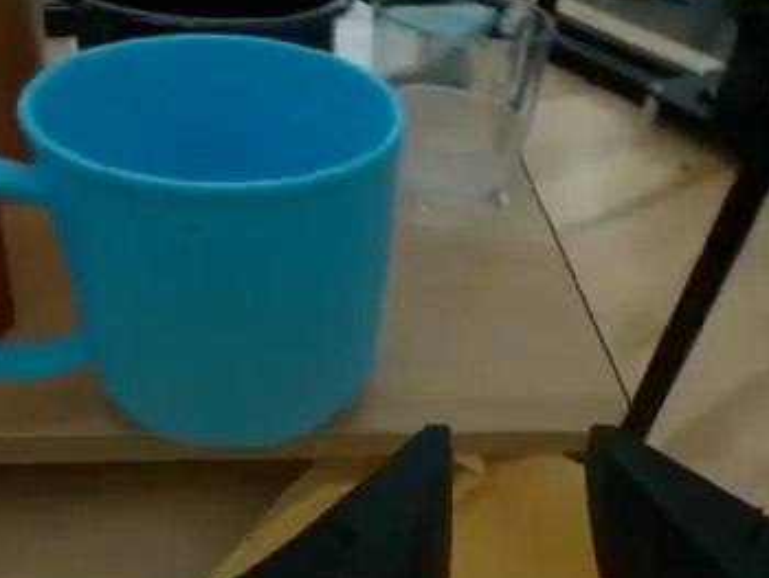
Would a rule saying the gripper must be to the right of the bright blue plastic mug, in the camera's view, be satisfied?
Yes.

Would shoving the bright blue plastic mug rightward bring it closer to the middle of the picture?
Yes.

